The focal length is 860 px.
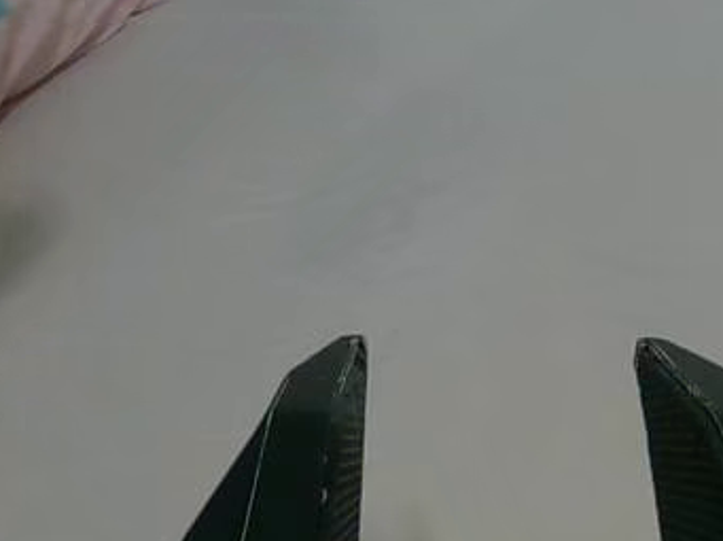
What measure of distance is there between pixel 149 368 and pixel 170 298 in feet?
0.15

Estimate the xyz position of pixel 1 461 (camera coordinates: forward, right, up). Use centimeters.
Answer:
(43.3, -17.3, -9.2)

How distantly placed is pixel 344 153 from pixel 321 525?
1.509ft

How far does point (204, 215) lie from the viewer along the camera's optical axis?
514mm

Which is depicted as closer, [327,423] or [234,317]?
[327,423]

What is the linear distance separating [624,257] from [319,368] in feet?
1.22

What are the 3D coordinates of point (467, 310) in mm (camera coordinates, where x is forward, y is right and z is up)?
(434, 54, -20)

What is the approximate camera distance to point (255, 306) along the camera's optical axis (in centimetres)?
46.0

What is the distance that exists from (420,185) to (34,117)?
0.29 metres

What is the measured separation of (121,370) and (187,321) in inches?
1.60

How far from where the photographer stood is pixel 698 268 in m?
0.43

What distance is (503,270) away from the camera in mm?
448

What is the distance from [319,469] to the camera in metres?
0.08

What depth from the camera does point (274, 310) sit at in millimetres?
456

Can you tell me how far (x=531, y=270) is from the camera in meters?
0.45

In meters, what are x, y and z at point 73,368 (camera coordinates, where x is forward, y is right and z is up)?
(0.461, -0.149, -0.050)

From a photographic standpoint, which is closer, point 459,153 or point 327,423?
point 327,423

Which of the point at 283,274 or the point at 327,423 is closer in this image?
the point at 327,423

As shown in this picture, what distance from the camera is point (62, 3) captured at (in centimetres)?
62.2

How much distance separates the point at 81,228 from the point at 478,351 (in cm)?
25.9

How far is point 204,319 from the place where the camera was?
0.46m
